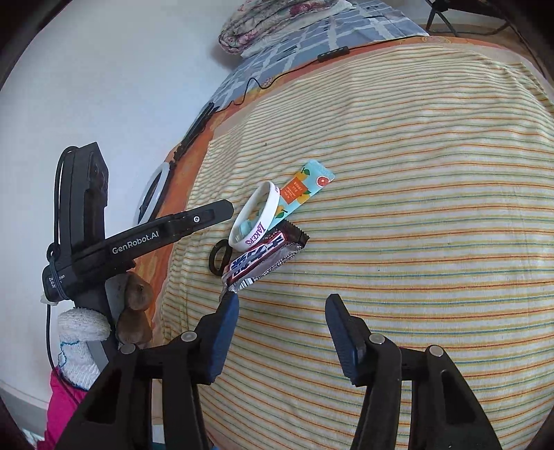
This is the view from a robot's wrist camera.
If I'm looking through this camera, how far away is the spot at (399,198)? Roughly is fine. Somewhere near 14 cm.
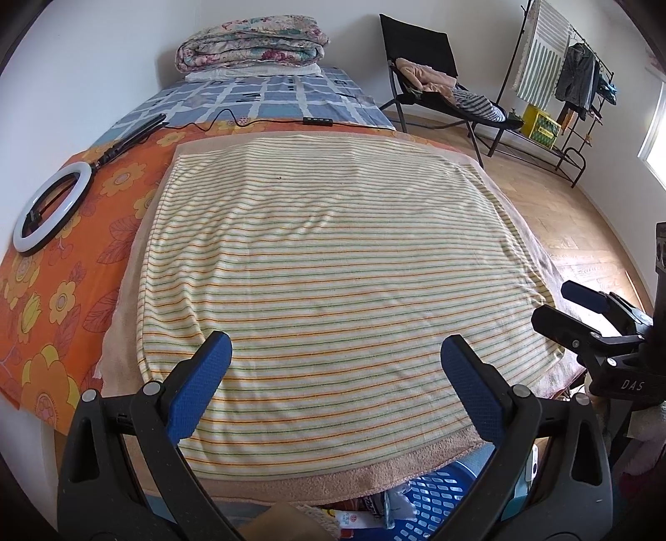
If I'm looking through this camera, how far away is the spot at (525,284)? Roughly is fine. Somewhere near 30 cm.
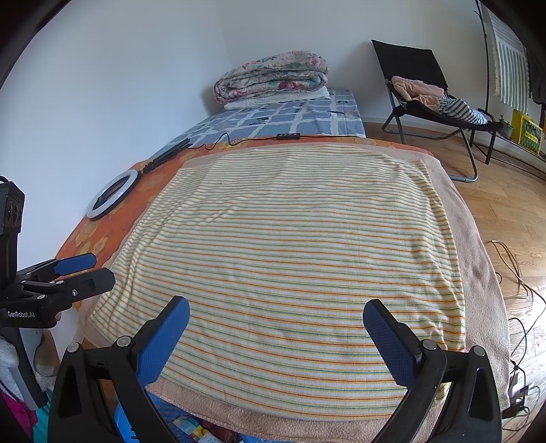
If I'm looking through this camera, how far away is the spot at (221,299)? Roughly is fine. Somewhere near 23 cm.
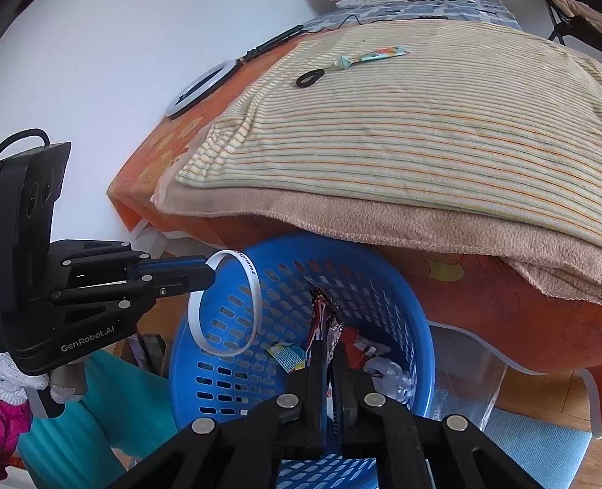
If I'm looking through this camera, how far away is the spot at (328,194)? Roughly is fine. Somewhere near 19 cm.
